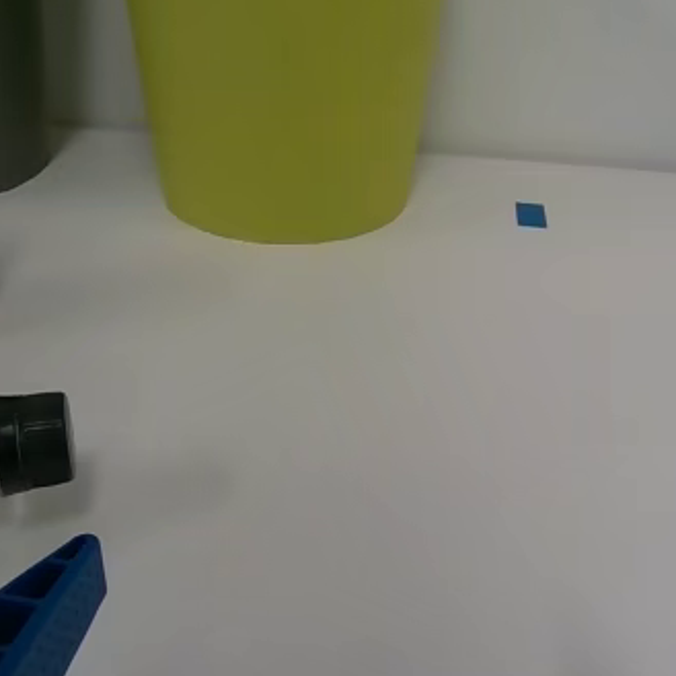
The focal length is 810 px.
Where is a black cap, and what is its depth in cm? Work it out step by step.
Position in the image: (35, 440)
Edge pixels: (27, 394), (35, 486)
Size in the image = √((35 - 27)² + (486 - 394)²) = 92 px
True size ≈ 2.9 cm
Distance = focal length × true size / size in the image = 810 × 2.9 / 92 = 25.5 cm
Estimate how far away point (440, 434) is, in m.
0.332
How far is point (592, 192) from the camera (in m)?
0.571
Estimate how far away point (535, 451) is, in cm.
32.8
